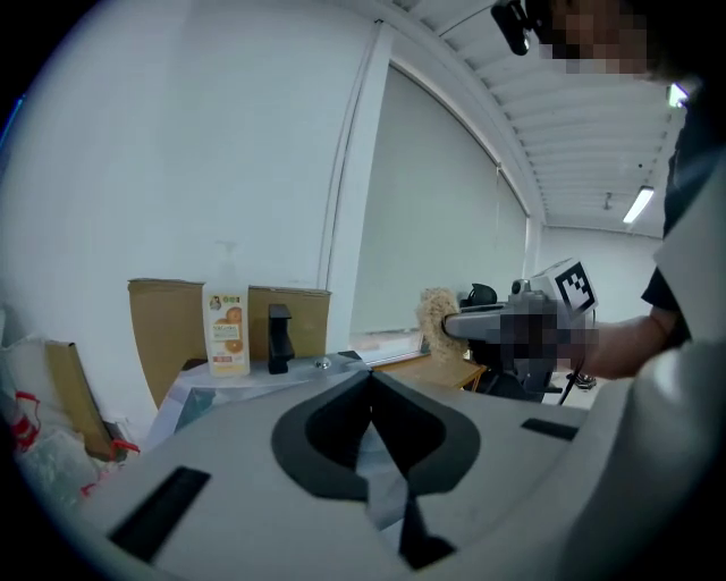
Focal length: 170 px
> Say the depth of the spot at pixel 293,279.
approximately 0.500 m
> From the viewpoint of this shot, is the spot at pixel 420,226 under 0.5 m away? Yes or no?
no
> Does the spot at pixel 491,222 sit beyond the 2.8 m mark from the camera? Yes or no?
no
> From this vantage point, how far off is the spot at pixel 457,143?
approximately 1.114 m
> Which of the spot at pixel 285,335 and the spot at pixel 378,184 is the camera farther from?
the spot at pixel 378,184
